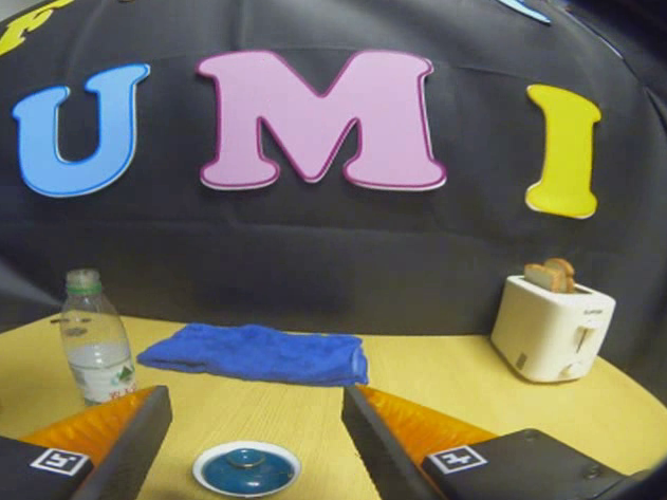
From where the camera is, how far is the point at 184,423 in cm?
27.6

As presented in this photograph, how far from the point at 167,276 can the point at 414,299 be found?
1.432 feet

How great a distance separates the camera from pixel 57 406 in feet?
0.763

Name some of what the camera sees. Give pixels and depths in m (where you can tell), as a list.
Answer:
- white toaster (552,329)
- blue towel (257,353): 0.464 m
- bottle (97,339): 0.192 m
- wooden table (486,410): 0.325 m
- teacup (246,467): 0.199 m

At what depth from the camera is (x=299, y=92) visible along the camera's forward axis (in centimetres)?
42.9

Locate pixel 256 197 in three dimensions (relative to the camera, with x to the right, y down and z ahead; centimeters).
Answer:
(-11.4, -9.3, 47.4)

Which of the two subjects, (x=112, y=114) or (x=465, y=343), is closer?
(x=112, y=114)

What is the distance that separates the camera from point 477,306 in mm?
541

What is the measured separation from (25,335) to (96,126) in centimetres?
51.3

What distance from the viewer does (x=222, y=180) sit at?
18.17 inches

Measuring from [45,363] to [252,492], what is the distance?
0.436 metres

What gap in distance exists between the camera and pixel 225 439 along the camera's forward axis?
0.262m

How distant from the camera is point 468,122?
1.465 feet

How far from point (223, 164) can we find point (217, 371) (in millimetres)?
350

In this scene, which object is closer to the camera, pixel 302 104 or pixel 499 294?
pixel 302 104

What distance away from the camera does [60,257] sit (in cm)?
48.7

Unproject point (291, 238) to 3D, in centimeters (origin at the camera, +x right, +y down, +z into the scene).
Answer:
(-6.5, -2.1, 49.6)

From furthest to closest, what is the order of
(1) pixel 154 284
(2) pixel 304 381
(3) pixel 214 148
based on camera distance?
(1) pixel 154 284 > (3) pixel 214 148 > (2) pixel 304 381
